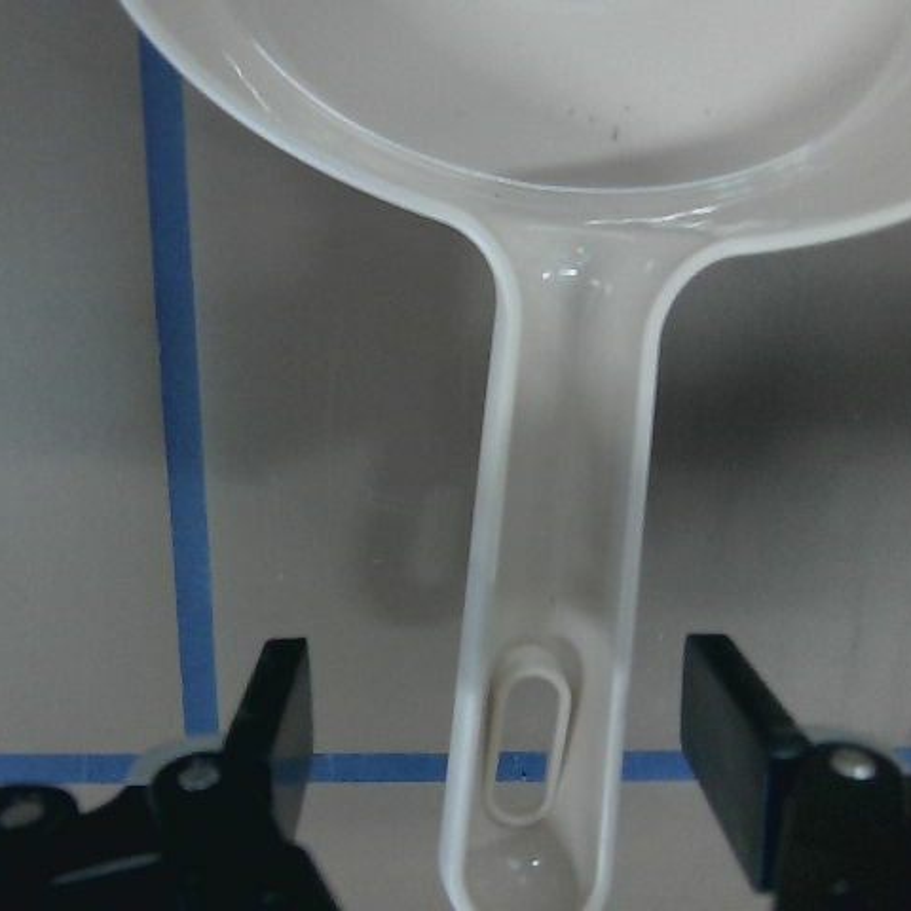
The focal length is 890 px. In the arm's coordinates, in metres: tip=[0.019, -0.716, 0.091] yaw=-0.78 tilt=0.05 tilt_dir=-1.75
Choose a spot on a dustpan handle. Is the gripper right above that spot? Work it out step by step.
Dustpan handle: pixel (551, 568)
Going straight down, the gripper lands at: (494, 643)
Offset right in the image ≈ 0.011 m
Offset up in the image ≈ 0.011 m
Image right, in the arm's axes = (cos(yaw), sin(yaw)) = (cos(-0.78), sin(-0.78)) = (0.711, -0.703)
Image up, in the arm's axes = (-sin(yaw), cos(yaw)) = (0.703, 0.711)
Move = offset right × image right + offset up × image up = 0.011 × (0.711, -0.703) + 0.011 × (0.703, 0.711) = (0.016, 0.000) m
Goal = tip + move = (0.019, -0.716) + (0.016, 0.000) = (0.035, -0.716) m
Length of the move = √(0.016² + 0.000²) = 0.016 m
Lined up (within 0.02 m)? 0.016 < 0.02, so yes
